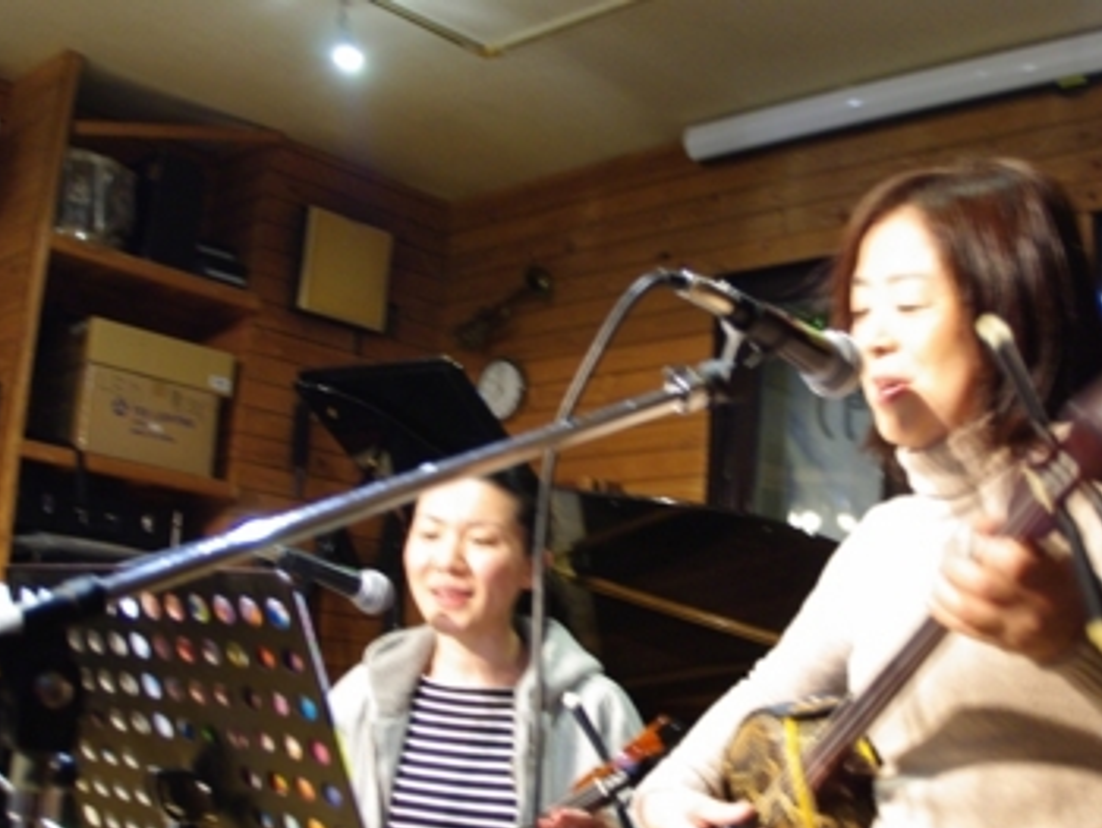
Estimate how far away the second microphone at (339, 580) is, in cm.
179.0
